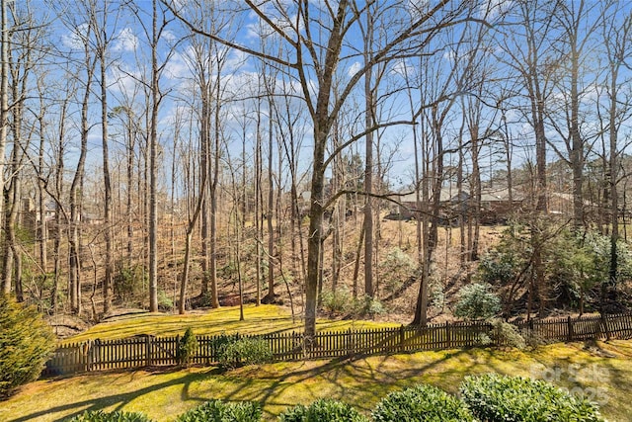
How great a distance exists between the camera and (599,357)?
886 cm

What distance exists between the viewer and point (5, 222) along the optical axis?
11.7m

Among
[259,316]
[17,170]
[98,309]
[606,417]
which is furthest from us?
[98,309]

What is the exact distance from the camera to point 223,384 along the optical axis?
7.09m

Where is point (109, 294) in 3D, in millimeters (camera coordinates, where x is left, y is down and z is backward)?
(10326, 4140, -15297)

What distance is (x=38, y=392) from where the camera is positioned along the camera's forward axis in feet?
22.1

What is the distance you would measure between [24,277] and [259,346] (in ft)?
53.8

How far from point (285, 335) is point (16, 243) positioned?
416 inches

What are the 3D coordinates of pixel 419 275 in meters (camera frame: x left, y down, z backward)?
(-5.56, 3.46, -16.52)

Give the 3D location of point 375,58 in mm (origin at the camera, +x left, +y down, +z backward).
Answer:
(-1260, -3208, -6465)

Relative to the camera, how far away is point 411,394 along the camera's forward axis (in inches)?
183

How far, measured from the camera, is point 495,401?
4680mm

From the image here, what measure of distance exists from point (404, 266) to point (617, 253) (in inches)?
344

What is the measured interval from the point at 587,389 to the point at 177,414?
29.6ft

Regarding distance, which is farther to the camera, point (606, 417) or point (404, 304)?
point (404, 304)

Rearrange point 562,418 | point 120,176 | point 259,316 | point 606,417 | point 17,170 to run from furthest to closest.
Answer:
point 120,176
point 259,316
point 17,170
point 606,417
point 562,418

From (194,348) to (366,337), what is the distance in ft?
15.7

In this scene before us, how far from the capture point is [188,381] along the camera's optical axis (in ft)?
23.7

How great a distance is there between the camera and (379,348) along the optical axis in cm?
899

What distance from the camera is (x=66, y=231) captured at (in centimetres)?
1430

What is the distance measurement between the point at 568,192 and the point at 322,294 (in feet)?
41.5

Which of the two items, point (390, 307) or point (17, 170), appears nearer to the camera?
point (17, 170)

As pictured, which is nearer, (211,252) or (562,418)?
(562,418)
